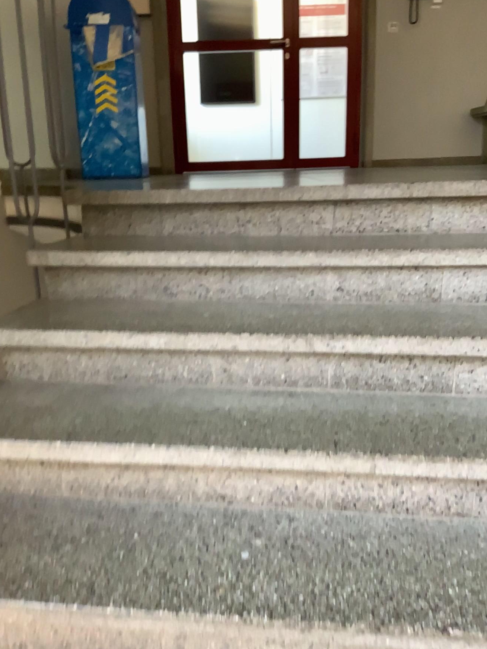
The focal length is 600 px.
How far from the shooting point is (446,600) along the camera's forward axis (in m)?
1.06

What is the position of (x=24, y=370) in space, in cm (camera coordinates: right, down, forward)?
(-63, 13, 171)

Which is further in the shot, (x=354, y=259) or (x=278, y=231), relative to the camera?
(x=278, y=231)

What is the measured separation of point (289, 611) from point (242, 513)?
0.99ft

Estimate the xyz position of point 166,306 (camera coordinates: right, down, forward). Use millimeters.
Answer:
(-229, -53, 1788)

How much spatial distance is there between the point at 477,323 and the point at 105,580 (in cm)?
111

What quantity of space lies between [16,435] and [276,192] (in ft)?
3.86

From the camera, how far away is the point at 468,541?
121 centimetres

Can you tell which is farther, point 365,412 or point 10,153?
point 10,153

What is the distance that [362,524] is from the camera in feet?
4.16

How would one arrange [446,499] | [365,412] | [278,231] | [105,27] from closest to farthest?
[446,499] < [365,412] < [278,231] < [105,27]

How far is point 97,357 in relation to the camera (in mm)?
1634

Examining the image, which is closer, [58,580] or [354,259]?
[58,580]

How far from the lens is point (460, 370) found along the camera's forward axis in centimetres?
149

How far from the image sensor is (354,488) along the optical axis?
131cm

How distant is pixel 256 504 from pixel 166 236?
3.14 ft

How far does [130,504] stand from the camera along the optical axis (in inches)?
53.5

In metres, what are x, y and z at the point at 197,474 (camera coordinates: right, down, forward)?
(-0.10, 0.34, 1.35)

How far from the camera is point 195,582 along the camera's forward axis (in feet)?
3.66

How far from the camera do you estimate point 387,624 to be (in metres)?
1.02

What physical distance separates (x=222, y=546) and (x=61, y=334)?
74cm

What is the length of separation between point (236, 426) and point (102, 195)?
1186 millimetres

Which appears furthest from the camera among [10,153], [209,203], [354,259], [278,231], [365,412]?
[10,153]
